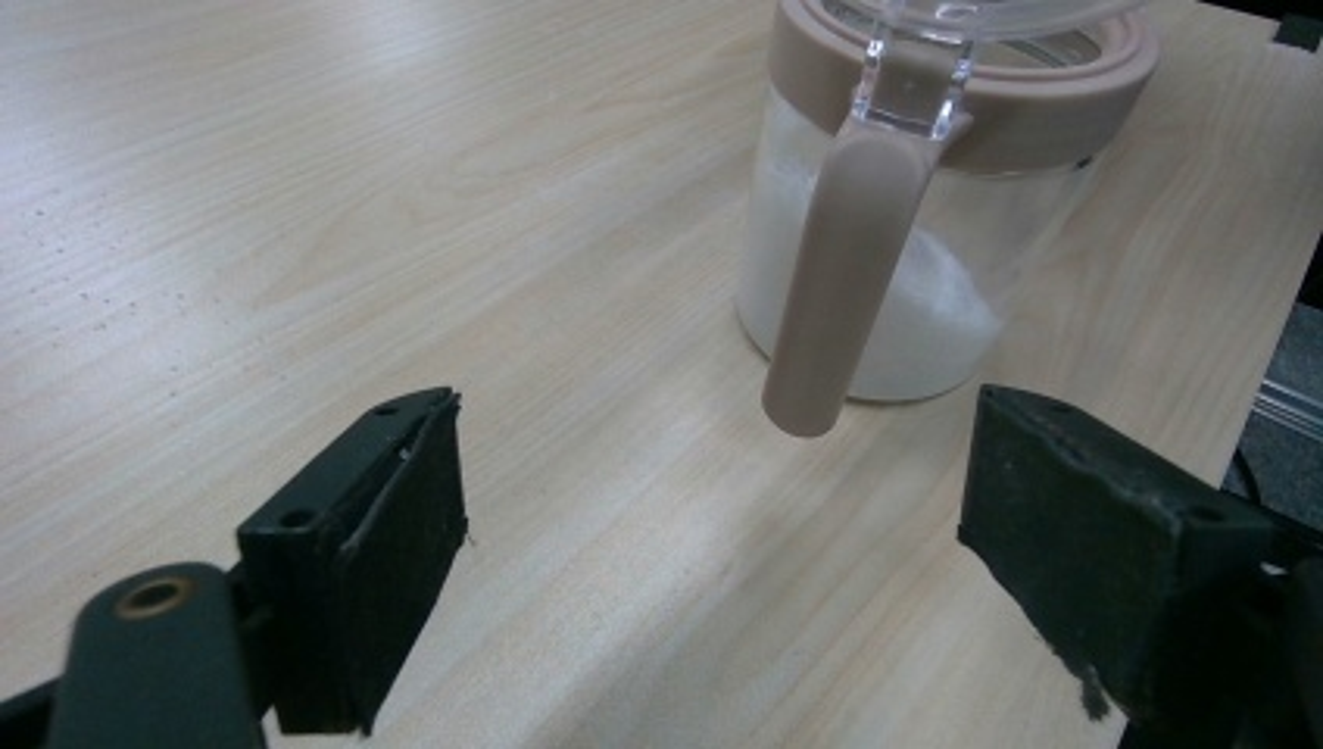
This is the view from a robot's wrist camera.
> Let's figure out how wide the tan handle is.
1.7 cm
> Say the depth of the tan handle.
11.2 cm
